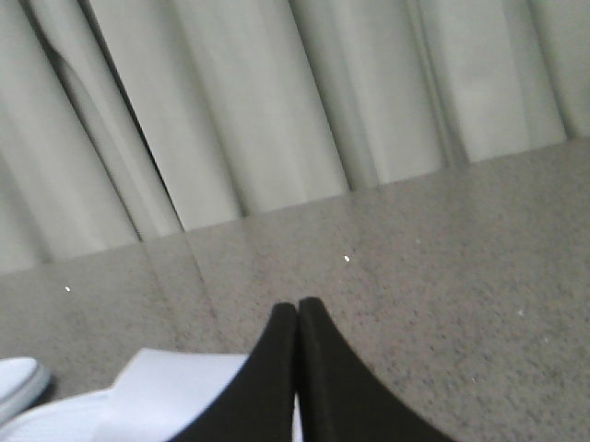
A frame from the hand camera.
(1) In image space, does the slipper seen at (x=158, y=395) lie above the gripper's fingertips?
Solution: No.
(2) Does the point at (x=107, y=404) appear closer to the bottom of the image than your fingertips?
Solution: Yes.
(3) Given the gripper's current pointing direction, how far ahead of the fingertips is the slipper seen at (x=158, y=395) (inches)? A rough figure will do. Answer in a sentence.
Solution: To be level with the slipper seen at (x=158, y=395), the gripper must still advance 4 in.
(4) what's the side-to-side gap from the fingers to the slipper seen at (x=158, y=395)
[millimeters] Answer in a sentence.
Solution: To line the gripper up with the slipper seen at (x=158, y=395), it needs to move 77 mm left.
